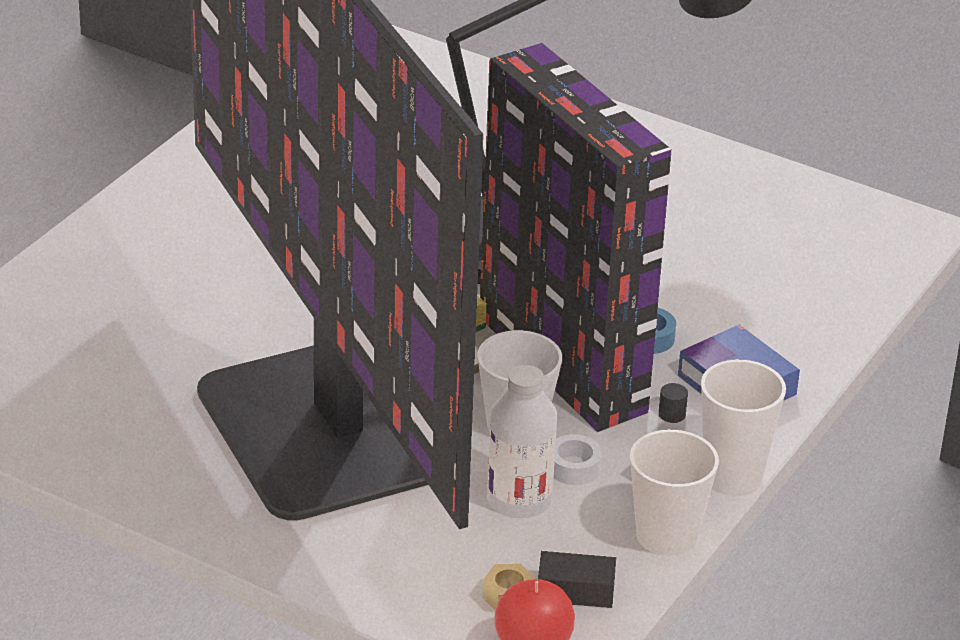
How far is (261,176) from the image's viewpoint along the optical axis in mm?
2431

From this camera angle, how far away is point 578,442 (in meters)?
2.44

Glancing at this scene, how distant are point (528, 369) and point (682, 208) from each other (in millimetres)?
500

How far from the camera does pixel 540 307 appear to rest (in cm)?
249.4

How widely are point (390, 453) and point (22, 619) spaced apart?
1.28 metres

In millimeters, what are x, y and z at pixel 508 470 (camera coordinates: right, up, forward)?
(25, -130, 2346)

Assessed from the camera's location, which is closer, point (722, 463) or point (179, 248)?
point (722, 463)

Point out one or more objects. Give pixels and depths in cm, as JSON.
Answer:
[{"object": "monitor", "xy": [352, 246], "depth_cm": 224.6}, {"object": "cup", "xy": [671, 489], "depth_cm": 228.3}]

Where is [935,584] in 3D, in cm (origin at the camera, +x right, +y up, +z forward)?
(61.6, -35.8, 367.6)

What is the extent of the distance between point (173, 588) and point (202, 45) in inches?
50.52

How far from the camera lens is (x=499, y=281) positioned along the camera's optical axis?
254.8 centimetres

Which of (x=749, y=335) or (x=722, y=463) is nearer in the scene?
(x=722, y=463)

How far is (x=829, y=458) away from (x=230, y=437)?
5.322 ft

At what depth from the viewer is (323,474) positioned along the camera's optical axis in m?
2.40

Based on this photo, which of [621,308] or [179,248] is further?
[179,248]

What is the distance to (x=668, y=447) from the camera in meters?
2.35

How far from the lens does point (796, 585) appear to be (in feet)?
12.03

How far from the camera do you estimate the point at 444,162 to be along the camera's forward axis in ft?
6.59
